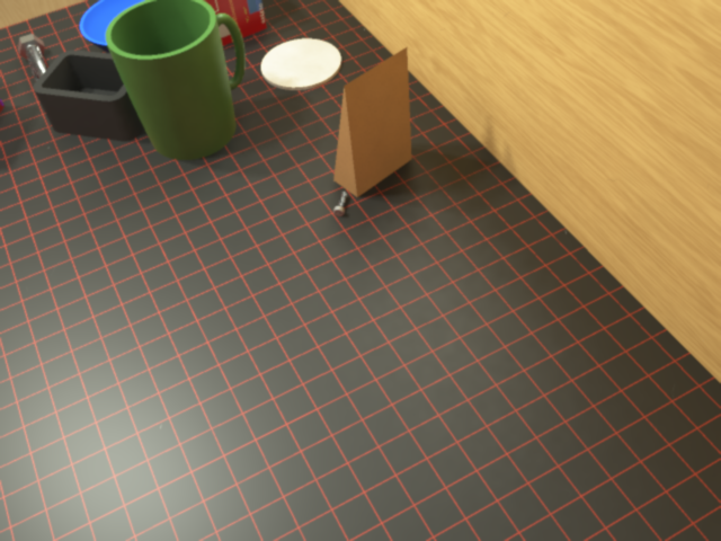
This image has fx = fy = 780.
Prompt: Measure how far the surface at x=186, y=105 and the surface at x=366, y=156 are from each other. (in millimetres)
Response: About 172 mm.

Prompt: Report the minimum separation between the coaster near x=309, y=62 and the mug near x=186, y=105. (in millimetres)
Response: About 43 mm.

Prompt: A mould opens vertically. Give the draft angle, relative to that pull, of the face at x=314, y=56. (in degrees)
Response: About 90 degrees.

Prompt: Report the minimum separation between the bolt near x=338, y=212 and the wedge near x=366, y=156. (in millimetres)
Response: About 6 mm.

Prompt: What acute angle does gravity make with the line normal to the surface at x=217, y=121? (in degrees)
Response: About 86 degrees.

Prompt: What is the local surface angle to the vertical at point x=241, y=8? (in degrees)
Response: About 0 degrees.

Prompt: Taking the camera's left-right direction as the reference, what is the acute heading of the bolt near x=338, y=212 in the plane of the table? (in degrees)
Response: About 78 degrees.

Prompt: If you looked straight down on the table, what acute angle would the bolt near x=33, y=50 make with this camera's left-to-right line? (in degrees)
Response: About 64 degrees.

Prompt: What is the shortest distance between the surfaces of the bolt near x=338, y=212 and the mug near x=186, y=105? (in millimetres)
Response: About 142 mm.

